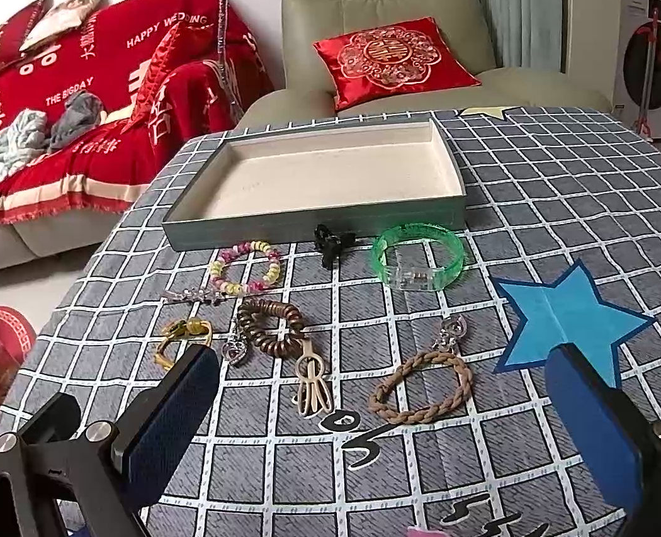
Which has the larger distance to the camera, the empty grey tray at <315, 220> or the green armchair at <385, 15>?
the green armchair
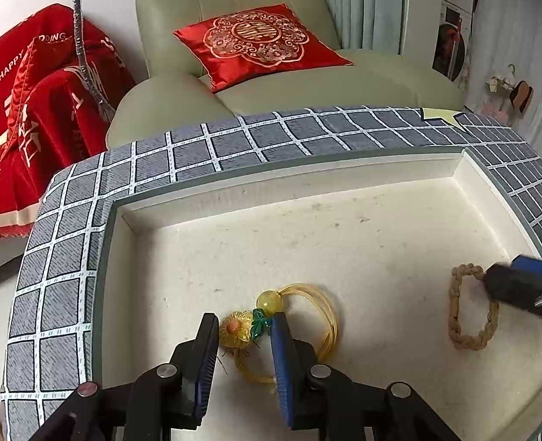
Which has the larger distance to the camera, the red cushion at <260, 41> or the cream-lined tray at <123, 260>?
the red cushion
